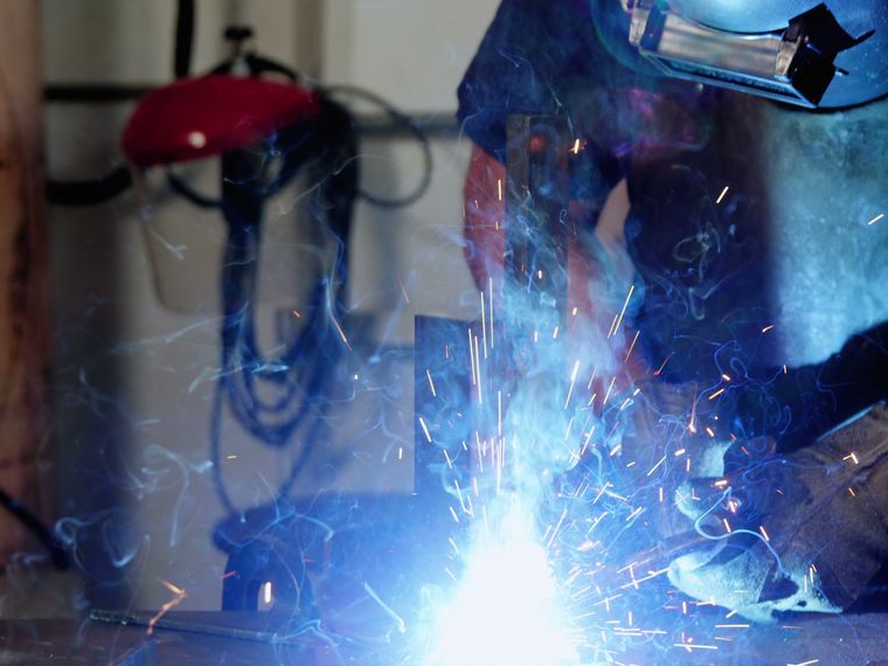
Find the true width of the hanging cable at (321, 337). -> roughly 0.20 m
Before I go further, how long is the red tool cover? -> It measures roughly 0.27 m.
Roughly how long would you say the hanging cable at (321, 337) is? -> Somewhere around 0.69 m.
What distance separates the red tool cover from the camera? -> 2.00 m from the camera.
